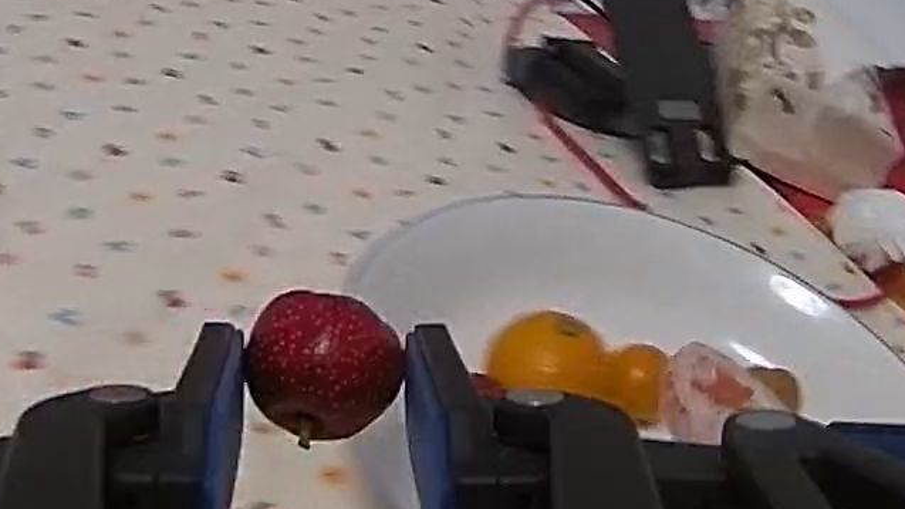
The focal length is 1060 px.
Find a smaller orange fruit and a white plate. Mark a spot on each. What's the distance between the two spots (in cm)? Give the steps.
Smaller orange fruit: at (542, 351), depth: about 29.0 cm
White plate: at (463, 268), depth: about 33.4 cm
Difference across the image: about 2.5 cm
Depth difference = 33.4 - 29.0 = 4.4 cm
Total distance = sqrt(difference across the image^2 + depth difference^2) = sqrt(2.5^2 + 4.4^2) = 5.1 cm
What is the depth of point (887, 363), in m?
0.322
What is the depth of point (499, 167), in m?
0.460
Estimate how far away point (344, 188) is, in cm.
41.5
